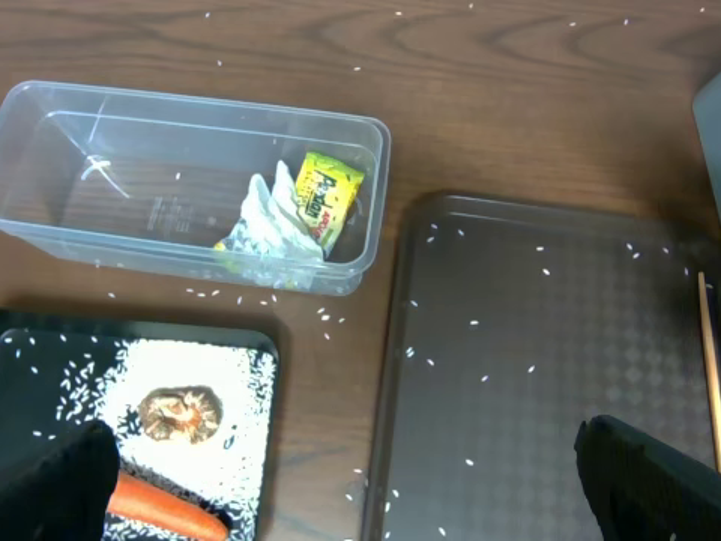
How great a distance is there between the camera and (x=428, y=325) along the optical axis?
43.0cm

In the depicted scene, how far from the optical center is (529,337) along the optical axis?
428 millimetres

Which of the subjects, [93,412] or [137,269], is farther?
[137,269]

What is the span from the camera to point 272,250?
0.381 meters

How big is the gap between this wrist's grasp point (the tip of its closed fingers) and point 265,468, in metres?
0.326

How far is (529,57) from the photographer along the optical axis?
53.4cm

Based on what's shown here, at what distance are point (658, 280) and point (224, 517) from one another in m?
0.425

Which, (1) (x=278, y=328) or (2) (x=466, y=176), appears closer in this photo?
(1) (x=278, y=328)

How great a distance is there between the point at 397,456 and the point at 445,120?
329 millimetres

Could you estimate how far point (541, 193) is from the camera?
18.81 inches

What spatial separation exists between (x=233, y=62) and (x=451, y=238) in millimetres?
306

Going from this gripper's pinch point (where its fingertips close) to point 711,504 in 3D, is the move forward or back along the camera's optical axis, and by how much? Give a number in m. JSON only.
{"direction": "back", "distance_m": 0.031}

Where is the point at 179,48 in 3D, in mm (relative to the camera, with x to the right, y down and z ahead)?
(-201, -246, 534)

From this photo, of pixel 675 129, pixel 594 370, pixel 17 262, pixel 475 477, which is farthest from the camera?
pixel 675 129

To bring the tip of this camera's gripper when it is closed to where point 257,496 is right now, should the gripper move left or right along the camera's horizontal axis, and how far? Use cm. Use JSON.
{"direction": "left", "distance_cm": 7.8}

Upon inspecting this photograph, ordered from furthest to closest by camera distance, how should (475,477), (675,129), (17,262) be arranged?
(675,129)
(17,262)
(475,477)

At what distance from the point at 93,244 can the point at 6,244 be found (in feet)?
0.537

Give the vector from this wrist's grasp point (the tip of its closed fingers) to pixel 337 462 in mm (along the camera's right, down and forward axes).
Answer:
(-16, 121, 298)

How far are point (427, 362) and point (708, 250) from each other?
0.933ft

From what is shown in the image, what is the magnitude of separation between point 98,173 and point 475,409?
41.9cm

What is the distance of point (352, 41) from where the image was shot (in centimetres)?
53.9

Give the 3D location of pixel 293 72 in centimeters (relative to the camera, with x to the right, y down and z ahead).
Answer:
(-7.3, -21.3, 52.3)

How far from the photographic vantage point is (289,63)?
1.732ft

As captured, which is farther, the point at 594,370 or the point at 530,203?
the point at 530,203

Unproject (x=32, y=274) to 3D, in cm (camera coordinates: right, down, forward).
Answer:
(-30.6, 0.3, 44.4)

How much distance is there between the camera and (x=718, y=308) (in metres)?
0.437

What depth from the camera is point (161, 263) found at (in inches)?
15.80
